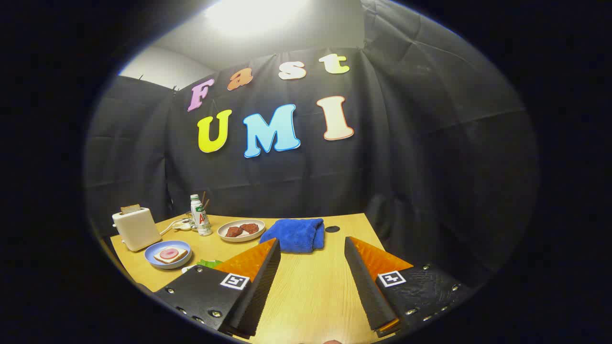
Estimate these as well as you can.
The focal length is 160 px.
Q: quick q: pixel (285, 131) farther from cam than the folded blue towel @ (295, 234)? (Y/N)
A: Y.
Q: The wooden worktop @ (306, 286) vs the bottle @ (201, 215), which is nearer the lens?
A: wooden worktop
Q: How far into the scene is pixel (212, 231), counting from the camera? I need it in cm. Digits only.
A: 59.2
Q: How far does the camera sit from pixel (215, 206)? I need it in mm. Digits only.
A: 876
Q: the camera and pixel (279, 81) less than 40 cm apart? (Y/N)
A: N.
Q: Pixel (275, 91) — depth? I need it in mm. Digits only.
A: 810
